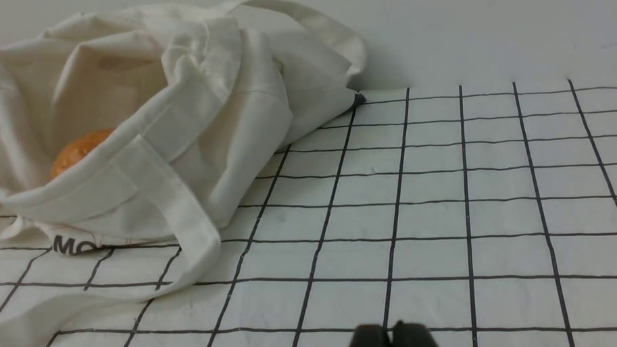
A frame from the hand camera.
Prompt: what is distance between the bag at pixel [194, 119] and the spot at pixel [375, 155]
Response: About 14.8 centimeters

Prompt: Please compute the straight-line distance between the spot at pixel [502, 157] and the spot at pixel [583, 127].
Response: About 7.7 centimeters

Prompt: For the spot at pixel [375, 155] and the spot at pixel [128, 122], how much farther from the camera is the first?
Response: About 9.3 centimeters

Prompt: Please determine whether the bag at pixel [194, 119] is closer to the camera than the spot at pixel [427, 95]. (Y/N)
Response: Y

